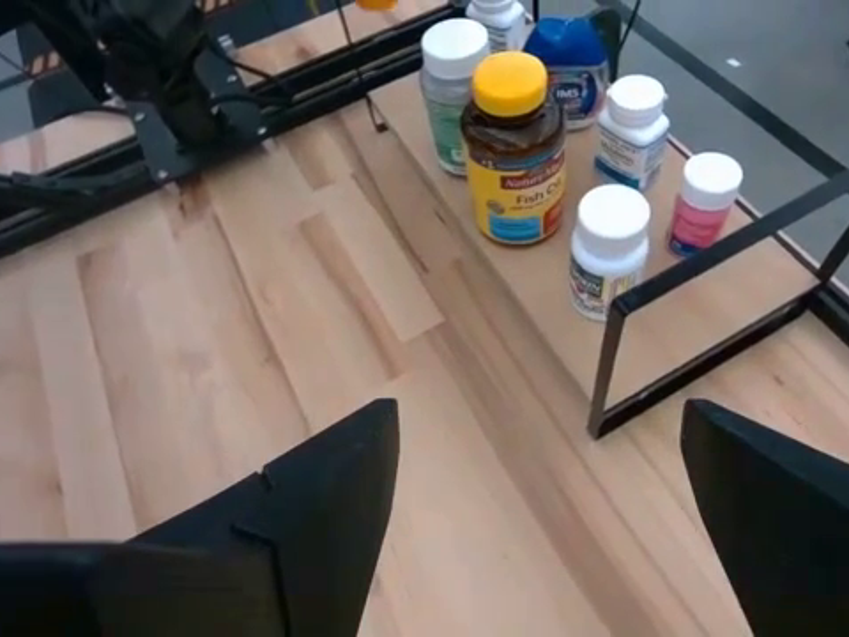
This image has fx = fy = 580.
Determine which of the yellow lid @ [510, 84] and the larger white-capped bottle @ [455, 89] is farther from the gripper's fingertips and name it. the larger white-capped bottle
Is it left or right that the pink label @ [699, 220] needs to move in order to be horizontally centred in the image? left
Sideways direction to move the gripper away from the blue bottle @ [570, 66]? left
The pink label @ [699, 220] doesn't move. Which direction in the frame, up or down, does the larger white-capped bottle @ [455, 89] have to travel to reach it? down
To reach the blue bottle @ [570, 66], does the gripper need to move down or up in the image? up
